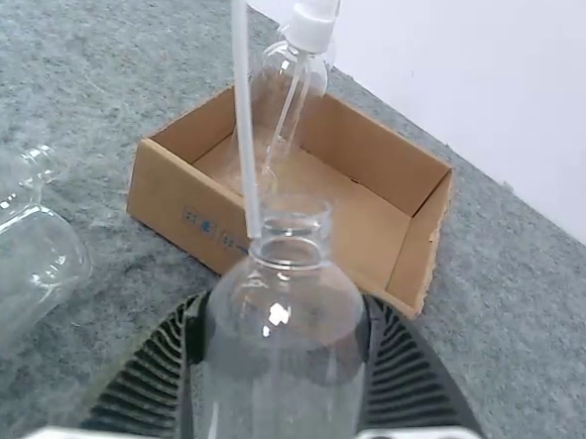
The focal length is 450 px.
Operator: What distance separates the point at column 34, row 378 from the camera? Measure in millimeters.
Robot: 187
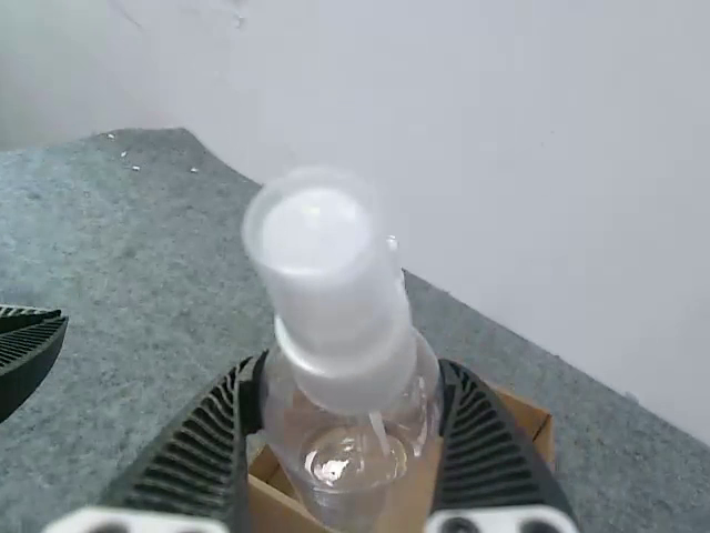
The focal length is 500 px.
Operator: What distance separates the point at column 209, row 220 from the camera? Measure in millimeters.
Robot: 556
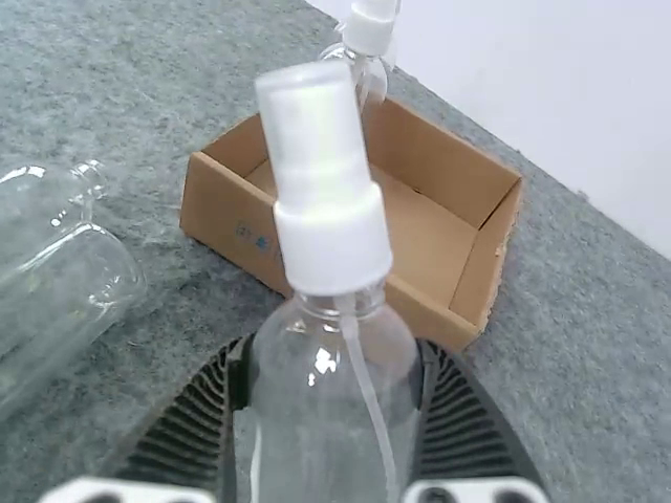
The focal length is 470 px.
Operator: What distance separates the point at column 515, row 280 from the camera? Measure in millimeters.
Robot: 338
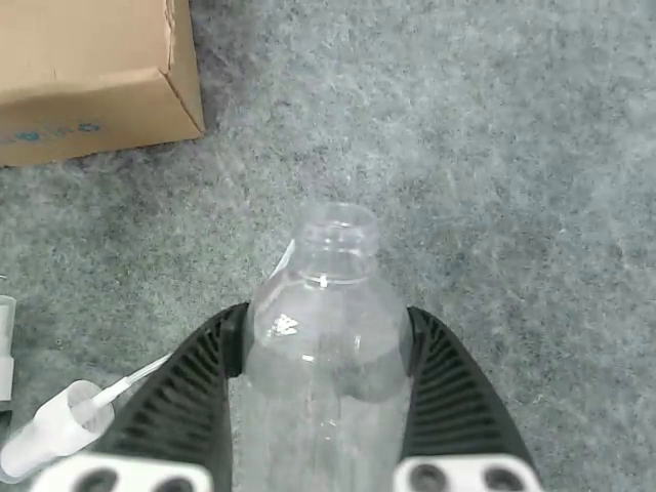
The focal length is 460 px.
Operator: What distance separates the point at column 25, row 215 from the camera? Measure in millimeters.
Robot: 214
